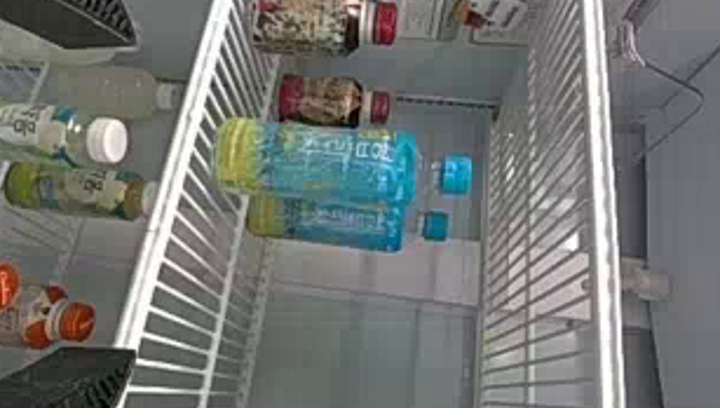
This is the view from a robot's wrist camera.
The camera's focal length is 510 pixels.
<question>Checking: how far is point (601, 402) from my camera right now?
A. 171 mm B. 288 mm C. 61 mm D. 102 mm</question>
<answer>B</answer>
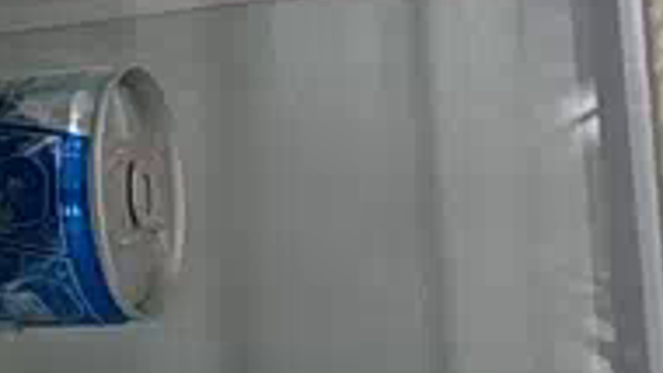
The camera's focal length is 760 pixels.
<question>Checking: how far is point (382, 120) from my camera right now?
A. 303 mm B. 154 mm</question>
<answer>A</answer>
